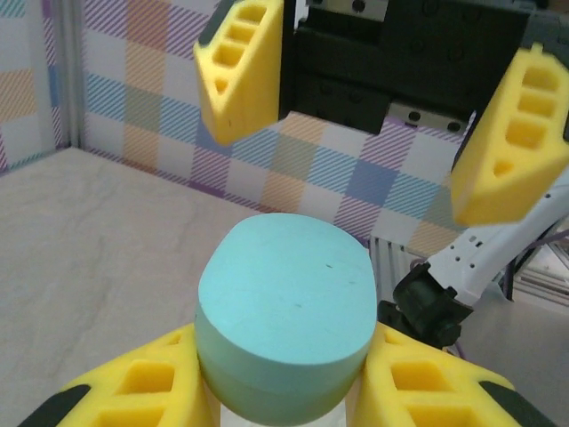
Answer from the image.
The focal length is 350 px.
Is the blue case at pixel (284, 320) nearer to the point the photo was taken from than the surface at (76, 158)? yes
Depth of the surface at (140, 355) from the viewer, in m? The surface at (140, 355) sits about 0.077 m away.
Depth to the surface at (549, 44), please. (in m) Estimated at 0.117 m.
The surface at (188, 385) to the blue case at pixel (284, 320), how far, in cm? Around 2.4 cm.
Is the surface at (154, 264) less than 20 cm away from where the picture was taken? no
